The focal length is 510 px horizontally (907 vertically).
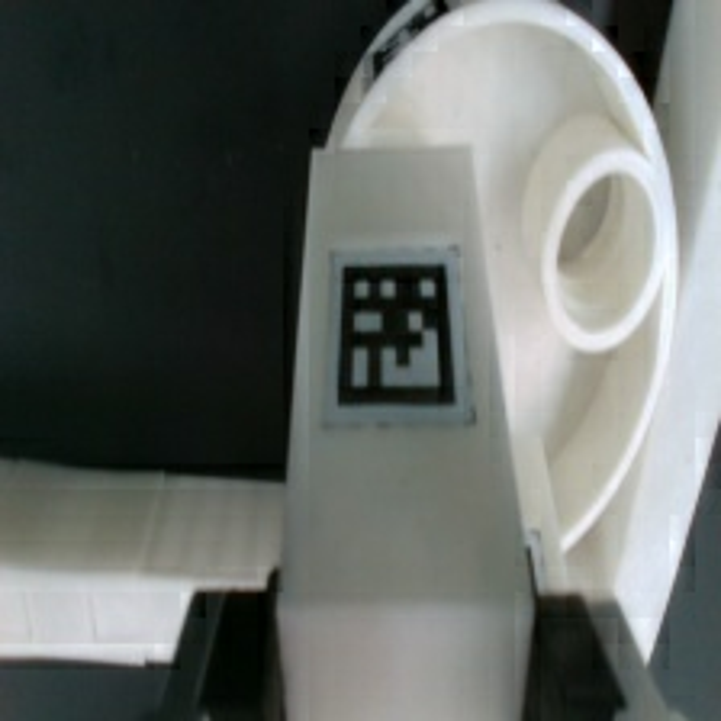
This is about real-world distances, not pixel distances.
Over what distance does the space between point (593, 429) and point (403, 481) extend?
11.1cm

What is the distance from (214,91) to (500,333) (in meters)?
0.097

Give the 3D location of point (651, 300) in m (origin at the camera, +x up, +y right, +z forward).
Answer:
(0.008, 0.076, 0.135)

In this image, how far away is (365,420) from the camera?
7.9cm

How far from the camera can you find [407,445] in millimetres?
77

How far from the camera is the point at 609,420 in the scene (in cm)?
15.8

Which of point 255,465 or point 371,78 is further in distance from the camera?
point 255,465

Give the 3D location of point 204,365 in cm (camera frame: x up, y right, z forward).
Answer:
(-0.2, -5.4, 17.1)

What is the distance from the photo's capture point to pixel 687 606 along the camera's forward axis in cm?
20.8

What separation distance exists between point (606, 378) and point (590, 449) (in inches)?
0.54

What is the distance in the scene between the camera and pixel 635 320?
0.136 m

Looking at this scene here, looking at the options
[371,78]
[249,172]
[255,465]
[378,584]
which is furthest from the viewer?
[255,465]

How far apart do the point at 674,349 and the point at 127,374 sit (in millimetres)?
168

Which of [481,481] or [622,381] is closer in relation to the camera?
[481,481]

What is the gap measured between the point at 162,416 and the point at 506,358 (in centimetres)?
11.7

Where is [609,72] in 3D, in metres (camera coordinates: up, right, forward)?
(0.037, 0.058, 0.120)

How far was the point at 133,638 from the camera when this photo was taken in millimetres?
162

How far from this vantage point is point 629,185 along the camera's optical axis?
13.8 cm

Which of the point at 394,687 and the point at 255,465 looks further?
the point at 255,465

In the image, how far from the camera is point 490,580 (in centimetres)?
6.9

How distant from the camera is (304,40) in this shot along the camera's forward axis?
5.69 inches

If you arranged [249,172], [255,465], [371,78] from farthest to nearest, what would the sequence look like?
1. [255,465]
2. [249,172]
3. [371,78]
